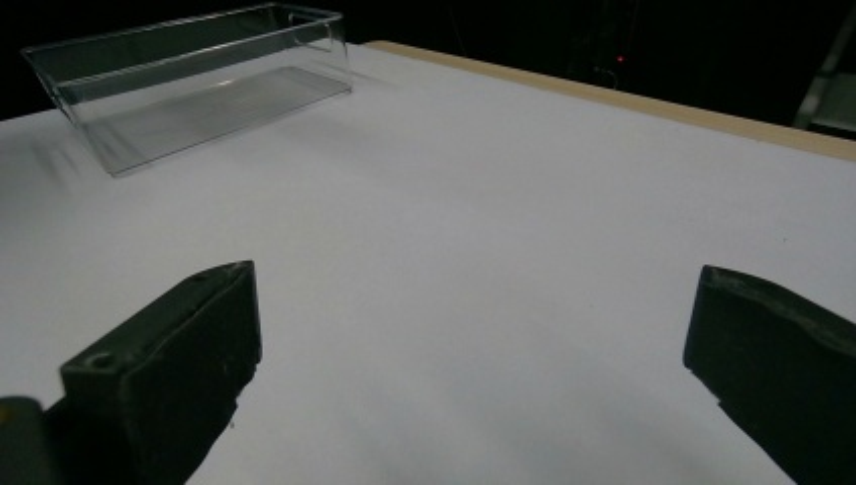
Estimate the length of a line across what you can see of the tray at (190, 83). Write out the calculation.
Real span ≈ 25.2 cm
Edge pixels: (65, 112), (346, 58)
Apparent span = √((346 - 65)² + (112 - 58)²) = 286 px
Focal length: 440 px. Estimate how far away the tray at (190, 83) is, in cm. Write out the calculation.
Depth = focal length · real span / apparent span = 440 · 25.2 / 286 = 38.8 cm
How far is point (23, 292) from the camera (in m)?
0.26
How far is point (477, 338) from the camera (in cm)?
20.4
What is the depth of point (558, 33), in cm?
135.4
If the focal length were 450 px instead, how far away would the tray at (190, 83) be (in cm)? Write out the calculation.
Depth = focal length · real span / apparent span = 450 · 25.2 / 286 = 39.7 cm
